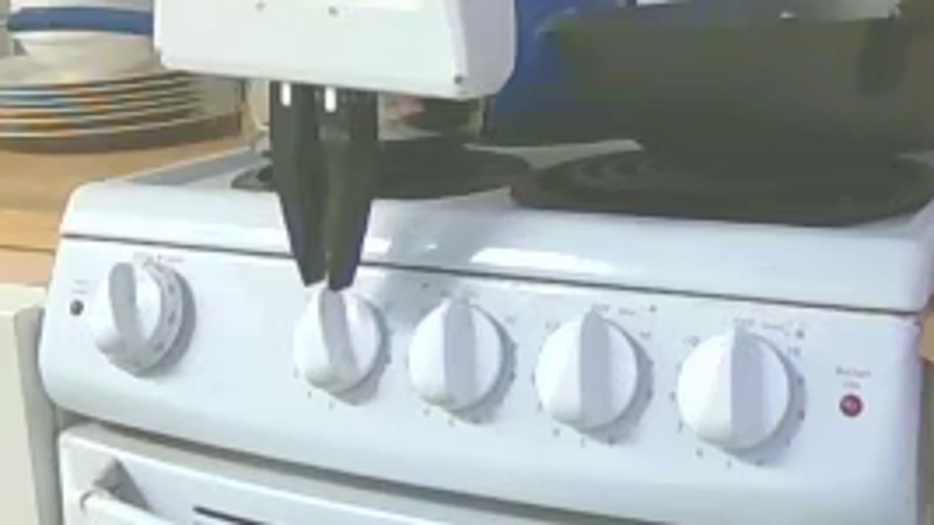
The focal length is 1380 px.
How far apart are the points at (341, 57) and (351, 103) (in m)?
0.02
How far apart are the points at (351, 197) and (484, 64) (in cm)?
10.9
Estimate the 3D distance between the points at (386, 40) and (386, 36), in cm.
0.2
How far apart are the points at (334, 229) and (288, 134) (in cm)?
5.1
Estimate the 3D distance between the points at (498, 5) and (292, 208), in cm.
15.0
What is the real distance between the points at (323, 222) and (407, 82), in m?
0.09
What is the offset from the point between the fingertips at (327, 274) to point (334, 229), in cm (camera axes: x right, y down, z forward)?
0.6, -2.4, -2.0
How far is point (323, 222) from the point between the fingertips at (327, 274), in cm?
3.2
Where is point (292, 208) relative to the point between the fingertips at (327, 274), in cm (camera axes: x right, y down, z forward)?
-1.6, -3.3, -0.6
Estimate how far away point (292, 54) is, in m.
0.65
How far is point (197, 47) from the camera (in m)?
0.68
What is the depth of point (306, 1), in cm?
63.7
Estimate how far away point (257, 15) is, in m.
0.66
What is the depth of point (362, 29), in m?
0.62
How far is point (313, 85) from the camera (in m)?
0.65
